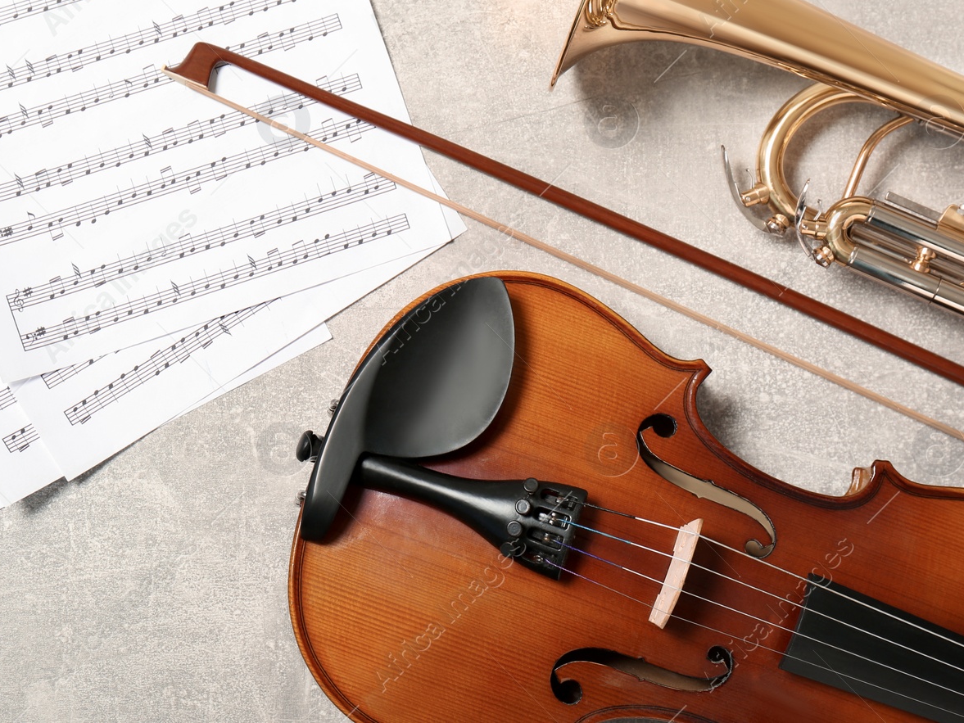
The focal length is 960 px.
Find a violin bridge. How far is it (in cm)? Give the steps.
Position in the image: (676, 574)
Opposite edges: (657, 626), (699, 519)
Apparent span = sqrt((699 - 657)^2 + (626 - 519)^2) = 115 px
Real span: about 4.2 cm
Depth = focal length * real span / apparent span = 960 * 4.2 / 115 = 35.1 cm
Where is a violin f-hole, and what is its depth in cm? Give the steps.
Position in the image: (635, 671)
Opposite edges: (549, 675), (734, 670)
Apparent span = sqrt((734 - 549)^2 + (675 - 670)^2) = 185 px
Real span: about 7.0 cm
Depth = focal length * real span / apparent span = 960 * 7.0 / 185 = 36.3 cm
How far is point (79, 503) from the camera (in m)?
0.448
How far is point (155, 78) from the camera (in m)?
0.443
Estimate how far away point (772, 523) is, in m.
0.361
